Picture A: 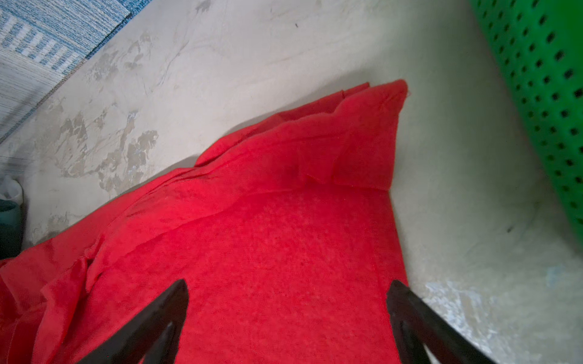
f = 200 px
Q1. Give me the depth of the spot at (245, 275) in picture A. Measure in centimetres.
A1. 18.0 centimeters.

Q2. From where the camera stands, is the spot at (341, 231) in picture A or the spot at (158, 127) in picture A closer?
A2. The spot at (341, 231) in picture A.

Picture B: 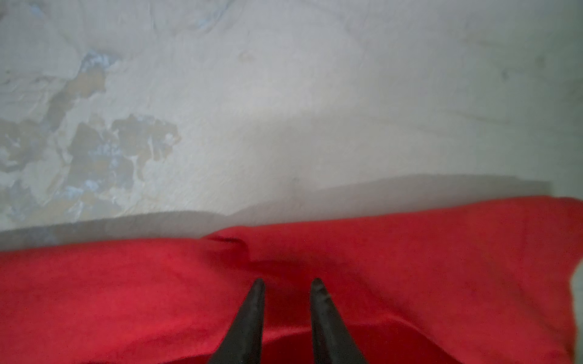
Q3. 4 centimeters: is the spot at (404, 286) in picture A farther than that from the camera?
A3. Yes.

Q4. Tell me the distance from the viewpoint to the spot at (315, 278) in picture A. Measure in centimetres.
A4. 15.7 centimeters.

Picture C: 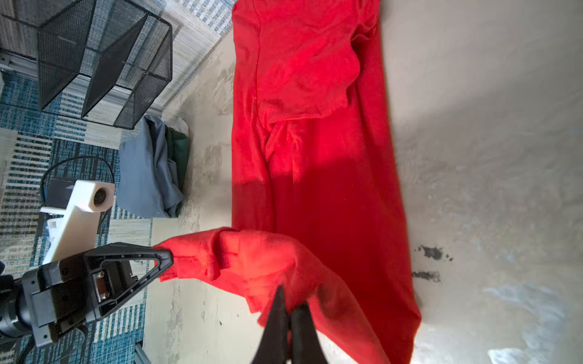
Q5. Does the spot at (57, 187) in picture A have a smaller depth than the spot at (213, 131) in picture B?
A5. No.

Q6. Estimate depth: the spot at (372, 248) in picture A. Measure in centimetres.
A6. 14.3 centimeters.

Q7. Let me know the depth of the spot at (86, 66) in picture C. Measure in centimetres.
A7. 53.2 centimeters.

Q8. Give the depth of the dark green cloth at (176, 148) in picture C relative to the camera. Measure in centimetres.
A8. 49.0 centimeters.

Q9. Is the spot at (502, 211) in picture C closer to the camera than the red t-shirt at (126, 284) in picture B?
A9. No.

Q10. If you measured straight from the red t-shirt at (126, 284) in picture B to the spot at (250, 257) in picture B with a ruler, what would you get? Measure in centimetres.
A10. 6.0 centimeters.

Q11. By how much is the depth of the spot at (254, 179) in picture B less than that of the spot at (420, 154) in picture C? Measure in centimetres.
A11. 5.5 centimeters.

